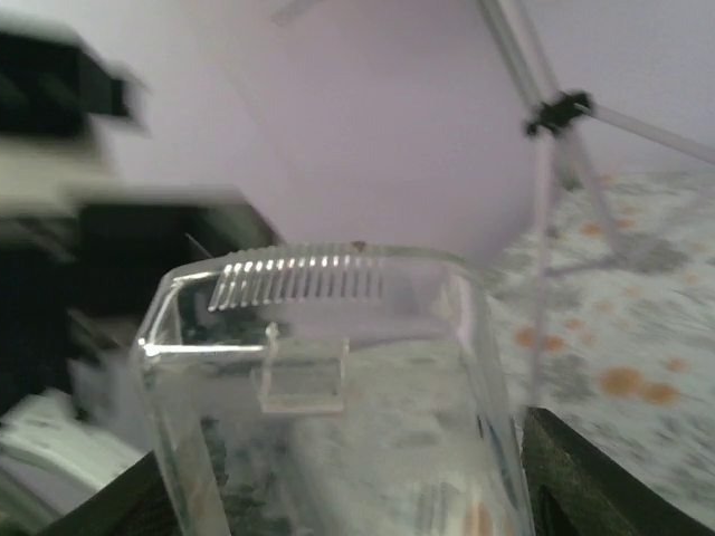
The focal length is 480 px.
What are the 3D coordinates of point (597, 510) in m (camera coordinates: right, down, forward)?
(0.031, 0.032, 0.061)

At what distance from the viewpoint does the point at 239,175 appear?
2.292 ft

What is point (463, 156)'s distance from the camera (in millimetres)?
825

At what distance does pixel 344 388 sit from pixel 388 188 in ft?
2.408

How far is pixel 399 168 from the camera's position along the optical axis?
786mm

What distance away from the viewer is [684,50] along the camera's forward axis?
60.3 centimetres

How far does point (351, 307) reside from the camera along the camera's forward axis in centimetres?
6.8

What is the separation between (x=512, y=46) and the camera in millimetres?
814

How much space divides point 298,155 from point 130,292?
1.813 ft

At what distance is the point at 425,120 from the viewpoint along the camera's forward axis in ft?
2.591

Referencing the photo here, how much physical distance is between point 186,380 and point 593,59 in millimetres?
830

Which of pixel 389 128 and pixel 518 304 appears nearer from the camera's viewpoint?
pixel 518 304

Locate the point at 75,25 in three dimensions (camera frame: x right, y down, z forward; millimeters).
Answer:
(-350, -301, 601)

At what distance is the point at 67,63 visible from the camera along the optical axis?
0.183m

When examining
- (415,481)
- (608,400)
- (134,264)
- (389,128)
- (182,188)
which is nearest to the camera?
(415,481)

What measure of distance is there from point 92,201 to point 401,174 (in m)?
0.641

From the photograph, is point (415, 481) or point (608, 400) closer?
point (415, 481)
